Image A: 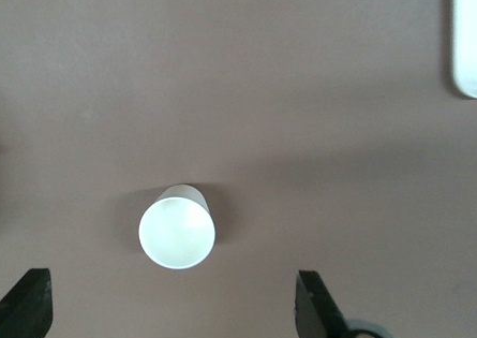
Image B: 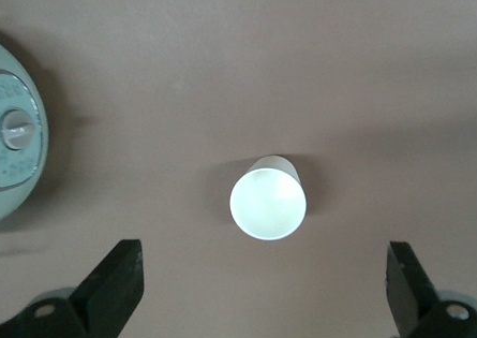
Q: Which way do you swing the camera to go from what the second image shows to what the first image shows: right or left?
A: right
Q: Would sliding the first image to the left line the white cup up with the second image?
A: no
